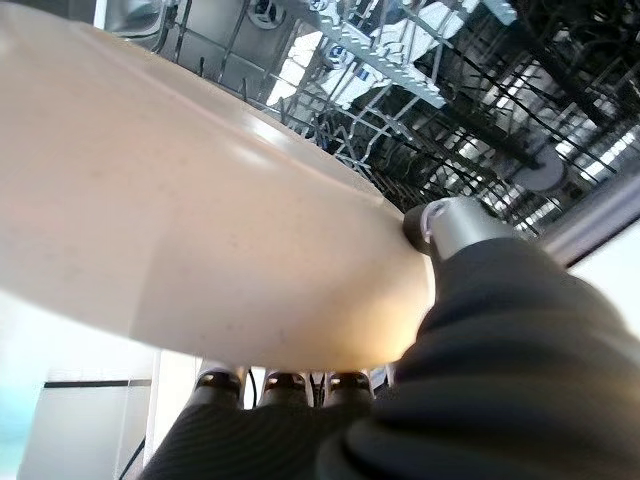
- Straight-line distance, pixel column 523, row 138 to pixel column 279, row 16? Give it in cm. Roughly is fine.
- around 36cm
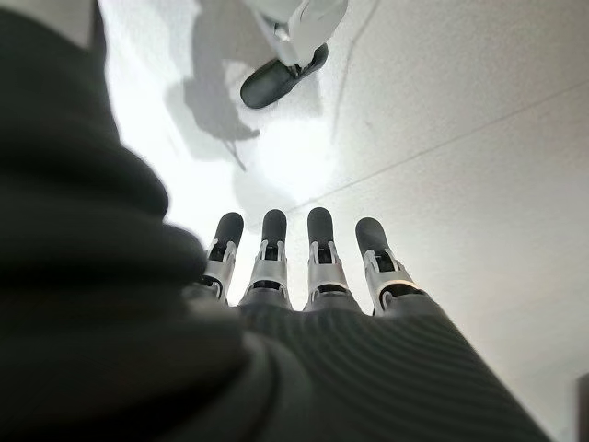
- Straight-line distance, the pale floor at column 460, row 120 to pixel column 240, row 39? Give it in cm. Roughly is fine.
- around 40cm
